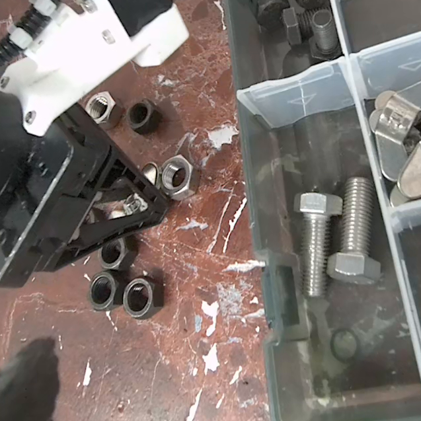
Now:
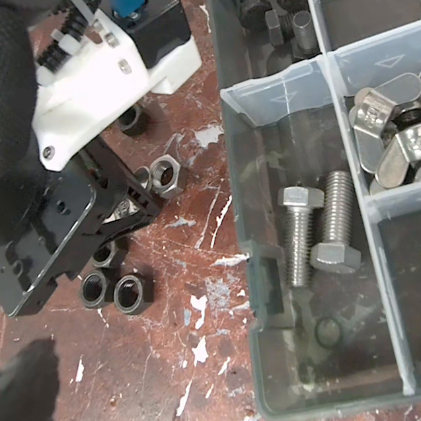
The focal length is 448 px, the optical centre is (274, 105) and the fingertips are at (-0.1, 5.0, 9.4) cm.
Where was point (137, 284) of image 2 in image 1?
[147, 288]
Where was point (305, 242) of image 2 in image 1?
[321, 251]
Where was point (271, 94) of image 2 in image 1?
[289, 96]
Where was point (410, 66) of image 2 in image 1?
out of view
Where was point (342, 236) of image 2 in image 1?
[360, 245]
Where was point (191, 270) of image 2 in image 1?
[203, 275]
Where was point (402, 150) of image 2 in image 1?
out of view
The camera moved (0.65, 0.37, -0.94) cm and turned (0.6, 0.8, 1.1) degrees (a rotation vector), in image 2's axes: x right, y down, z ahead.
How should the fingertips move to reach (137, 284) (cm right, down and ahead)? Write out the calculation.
Match in image 1: (147, 288)
Lens distortion: small
With the camera's turn undone = (147, 288) rotated by (-0.6, -0.8, -1.1) degrees = (143, 297)
Parallax in y = 297 - 284 = 13 px
Pixels from centre = 297 - 105 = 192 px
Depth = (focal length · move down - pixels from centre · move ahead) / parallax = (448 · 0.37 - 192 · (-0.94)) / 13 = (165.76 - (-180.48)) / 13 = 346.24 / 13 = 26.6 cm
Right of the camera ≈ -8.1 cm
Down from the camera ≈ 10.0 cm
From the fingertips = (right, down, depth) - fingertips = (-8.1, 10.0, 26.6) - (-0.1, 5.0, 9.4) = (-8.0, 5.0, 17.2) cm
Between the fingers? no
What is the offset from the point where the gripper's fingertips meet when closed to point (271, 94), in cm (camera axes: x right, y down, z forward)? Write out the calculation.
Match in image 1: (289, 96)
Lens distortion: small
With the camera's turn undone = (289, 96) rotated by (-0.6, -0.8, -1.1) degrees = (283, 100)
Parallax in x = 283 - 271 = 12 px
Pixels from centre = 283 - 274 = 9 px
Depth = (focal length · move right - pixels from centre · move ahead) / parallax = (448 · 0.65 - 9 · (-0.94)) / 12 = (291.2 - (-8.46)) / 12 = 299.66 / 12 = 25.0 cm
Right of the camera = (x - centre x) · depth / focal length = (271 - 274) · 25.0 / 448 = -0.2 cm
Down from the camera = (y - centre y) · depth / focal length = (94 - 105) · 25.0 / 448 = -0.6 cm
From the fingertips = (right, down, depth) - fingertips = (-0.2, -0.6, 25.0) - (-0.1, 5.0, 9.4) = (-0.1, -5.6, 15.6) cm
Between the fingers? no
